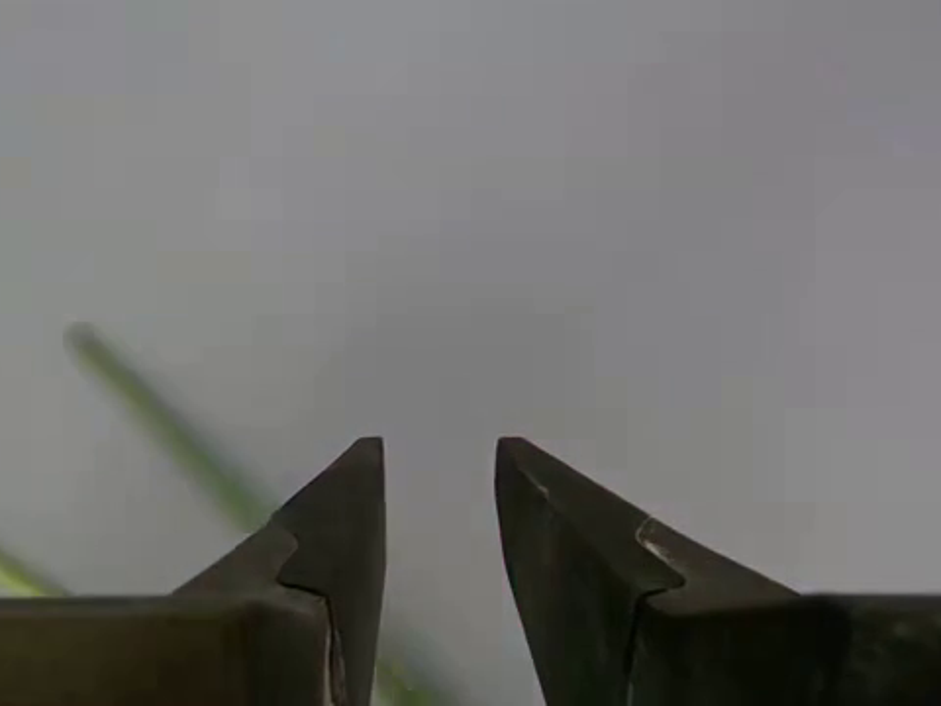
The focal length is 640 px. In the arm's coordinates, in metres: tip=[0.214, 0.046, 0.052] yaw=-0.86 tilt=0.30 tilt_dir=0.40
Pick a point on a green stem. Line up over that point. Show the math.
Green stem: pixel (159, 424)
Going straight down, the gripper lands at: (398, 415)
Offset right in the picture ≈ -0.064 m
Offset up in the picture ≈ -0.001 m
Picture right, in the arm's axes = (cos(yaw), sin(yaw)) = (cos(-0.86), sin(-0.86)) = (0.652, -0.758)
Picture up, in the arm's axes = (-sin(yaw), cos(yaw)) = (0.758, 0.652)
Move = offset right * picture right + offset up * picture up = -0.064 * (0.652, -0.758) + (-0.001) * (0.758, 0.652) = (-0.042, 0.048) m
New position = tip + move = (0.214, 0.046) + (-0.042, 0.048) = (0.172, 0.094) m
Length of the move = sqrt((-0.042)^2 + 0.048^2) = 0.064 m
Lined up to begin with (within 0.02 m)? 0.064 >= 0.02, so no
